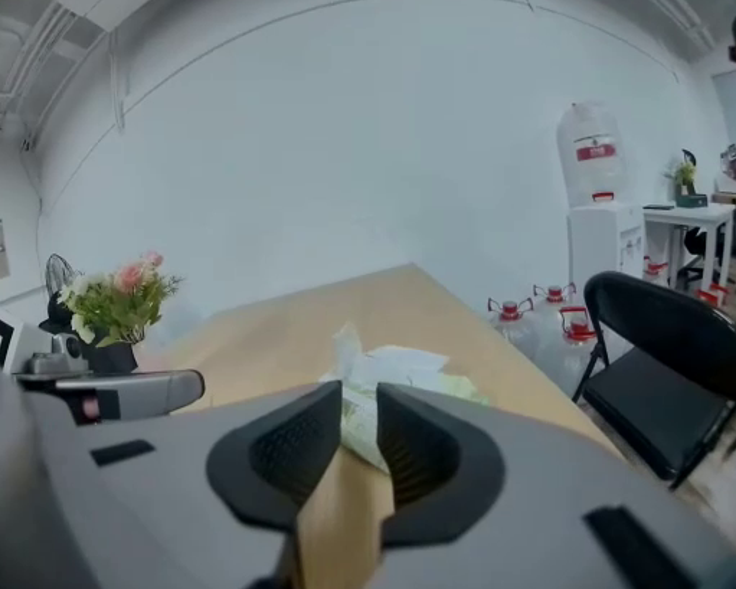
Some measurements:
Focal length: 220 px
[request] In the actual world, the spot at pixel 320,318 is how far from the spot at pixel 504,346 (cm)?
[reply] 43
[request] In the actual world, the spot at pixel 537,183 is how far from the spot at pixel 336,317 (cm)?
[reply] 106
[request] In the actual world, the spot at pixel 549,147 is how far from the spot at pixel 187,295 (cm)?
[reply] 197
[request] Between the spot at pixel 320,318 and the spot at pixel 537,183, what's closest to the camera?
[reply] spot at pixel 320,318
